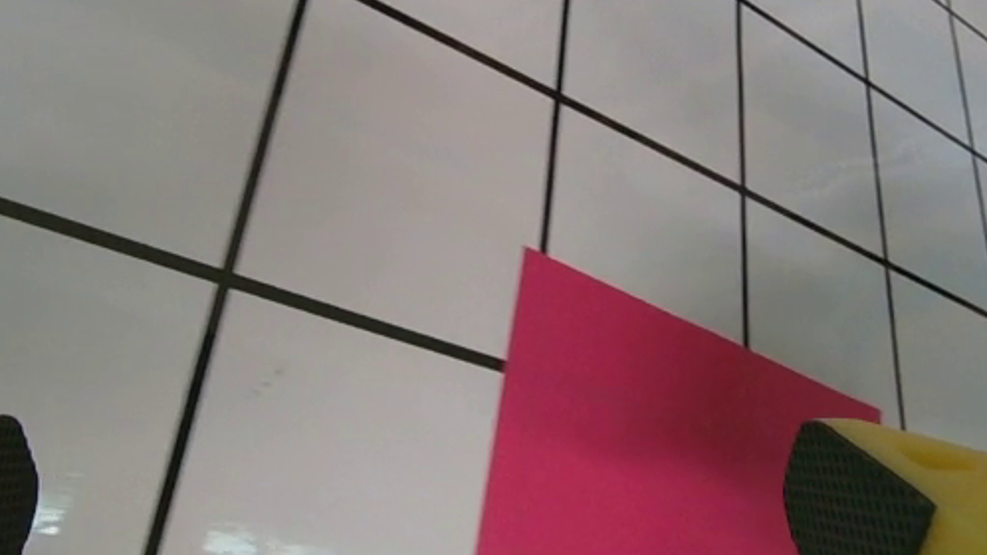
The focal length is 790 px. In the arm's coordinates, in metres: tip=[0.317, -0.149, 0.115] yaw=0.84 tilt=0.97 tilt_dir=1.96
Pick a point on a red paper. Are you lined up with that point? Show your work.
Red paper: at (633, 520)
Going straight down, the gripper lands at: (159, 465)
Error right in the picture ≈ 0.148 m
Error up in the picture ≈ -0.015 m
Picture right, in the arm's axes = (cos(yaw), sin(yaw)) = (cos(0.84), sin(0.84)) = (0.667, 0.745)
Picture up, in the arm's axes = (-sin(yaw), cos(yaw)) = (-0.745, 0.667)
Move = error right × picture right + error up × picture up = 0.148 × (0.667, 0.745) + (-0.015) × (-0.745, 0.667) = (0.110, 0.100) m
New position = tip + move = (0.317, -0.149) + (0.110, 0.100) = (0.427, -0.049) m
Length of the move = √(0.110² + 0.100²) = 0.149 m
Lined up (within 0.02 m)? 0.149 ≥ 0.02, so no
